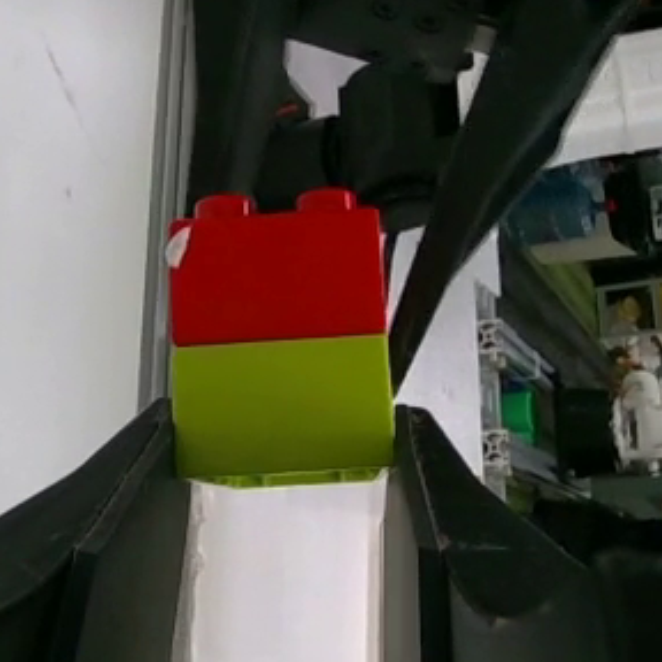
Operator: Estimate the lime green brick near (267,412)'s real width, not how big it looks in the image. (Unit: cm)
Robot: 2.0
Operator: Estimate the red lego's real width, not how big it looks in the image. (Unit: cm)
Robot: 1.9
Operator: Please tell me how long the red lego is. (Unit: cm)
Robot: 3.1
